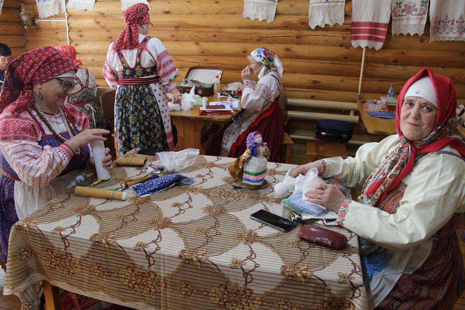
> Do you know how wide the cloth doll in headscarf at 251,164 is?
approx. 0.4 feet
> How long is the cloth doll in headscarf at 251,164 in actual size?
approx. 0.7 feet
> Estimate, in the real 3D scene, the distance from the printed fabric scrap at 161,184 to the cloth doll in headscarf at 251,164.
approx. 1.1 feet
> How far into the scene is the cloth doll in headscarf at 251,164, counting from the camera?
approx. 5.5 feet
